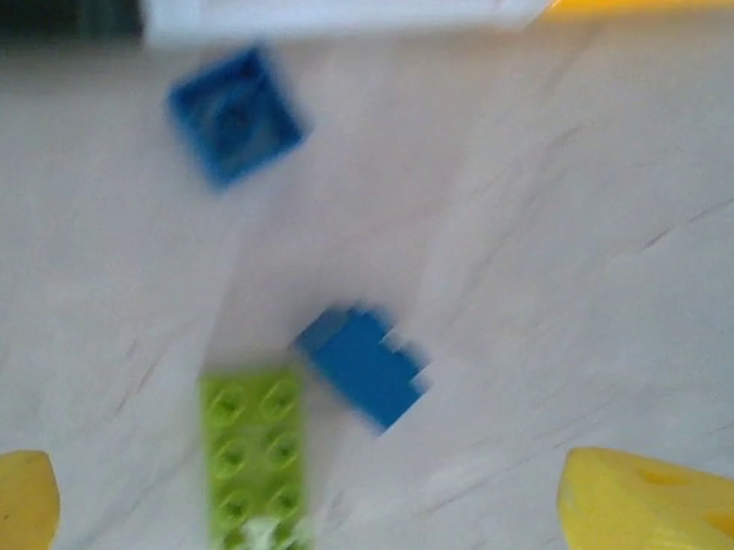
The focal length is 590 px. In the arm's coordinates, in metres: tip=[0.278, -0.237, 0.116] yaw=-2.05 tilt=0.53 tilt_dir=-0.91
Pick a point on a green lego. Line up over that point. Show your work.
Green lego: pixel (259, 529)
Going straight down, the gripper lands at: (231, 375)
Offset right in the image ≈ 0.008 m
Offset up in the image ≈ -0.048 m
Image right, in the arm's axes = (cos(yaw), sin(yaw)) = (cos(-2.05), sin(-2.05)) = (-0.461, -0.887)
Image up, in the arm's axes = (-sin(yaw), cos(yaw)) = (0.887, -0.461)
Move = offset right · image right + offset up · image up = 0.008 · (-0.461, -0.887) + (-0.048) · (0.887, -0.461) = (-0.046, 0.015) m
New position = tip + move = (0.278, -0.237) + (-0.046, 0.015) = (0.232, -0.222) m
Length of the move = √((-0.046)² + 0.015²) = 0.048 m
Lined up before the move (within 0.02 m)? 0.048 ≥ 0.02, so no
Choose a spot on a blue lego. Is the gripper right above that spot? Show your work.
Blue lego: pixel (232, 114)
Going straight down, the gripper lands at: (231, 375)
Offset right in the image ≈ -0.001 m
Offset up in the image ≈ 0.080 m
Image right, in the arm's axes = (cos(yaw), sin(yaw)) = (cos(-2.05), sin(-2.05)) = (-0.461, -0.887)
Image up, in the arm's axes = (-sin(yaw), cos(yaw)) = (0.887, -0.461)
Move = offset right · image right + offset up · image up = -0.001 · (-0.461, -0.887) + 0.080 · (0.887, -0.461) = (0.071, -0.036) m
New position = tip + move = (0.278, -0.237) + (0.071, -0.036) = (0.349, -0.273) m
Length of the move = √(0.071² + (-0.036)²) = 0.080 m
Lined up (within 0.02 m)? 0.080 ≥ 0.02, so no
